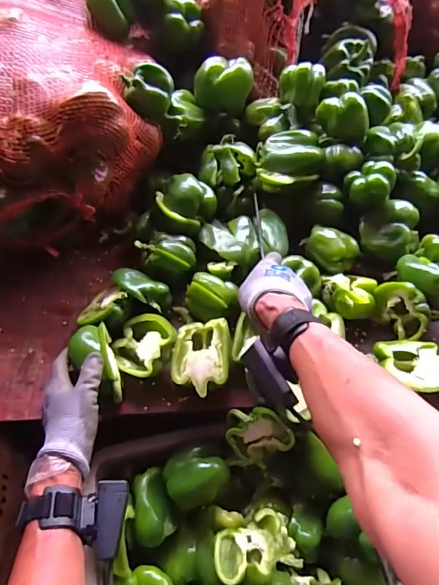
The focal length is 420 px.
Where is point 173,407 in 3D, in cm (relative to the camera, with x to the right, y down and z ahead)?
(-6.0, 15.0, 54.2)

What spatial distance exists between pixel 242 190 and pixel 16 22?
40.1 centimetres

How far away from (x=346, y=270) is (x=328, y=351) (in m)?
0.306

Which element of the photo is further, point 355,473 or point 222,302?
point 222,302

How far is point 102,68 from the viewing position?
1.964 ft

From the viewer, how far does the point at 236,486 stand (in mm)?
557

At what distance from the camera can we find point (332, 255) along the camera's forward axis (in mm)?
610

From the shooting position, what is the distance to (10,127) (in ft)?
1.685

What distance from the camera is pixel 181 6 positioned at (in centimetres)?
69.8

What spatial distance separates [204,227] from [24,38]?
36.6 cm

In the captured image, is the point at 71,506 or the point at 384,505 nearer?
the point at 384,505

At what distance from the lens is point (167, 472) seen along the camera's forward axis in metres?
0.534

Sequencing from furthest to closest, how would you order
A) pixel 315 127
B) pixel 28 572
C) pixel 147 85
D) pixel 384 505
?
1. pixel 315 127
2. pixel 147 85
3. pixel 28 572
4. pixel 384 505

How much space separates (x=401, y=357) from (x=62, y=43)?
65.2cm

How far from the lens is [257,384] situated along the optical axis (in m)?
0.532

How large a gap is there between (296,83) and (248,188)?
183 millimetres

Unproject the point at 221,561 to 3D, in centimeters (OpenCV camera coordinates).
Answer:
(0.3, 30.9, 47.9)

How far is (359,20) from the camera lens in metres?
0.792

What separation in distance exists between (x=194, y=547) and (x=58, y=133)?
54.3 centimetres

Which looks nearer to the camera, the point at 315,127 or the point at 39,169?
the point at 39,169

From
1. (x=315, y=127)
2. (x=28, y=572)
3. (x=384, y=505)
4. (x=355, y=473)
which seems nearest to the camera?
(x=384, y=505)

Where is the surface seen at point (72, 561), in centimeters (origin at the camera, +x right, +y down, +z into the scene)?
(-12.6, 23.1, 35.8)

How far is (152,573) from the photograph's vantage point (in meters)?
0.488
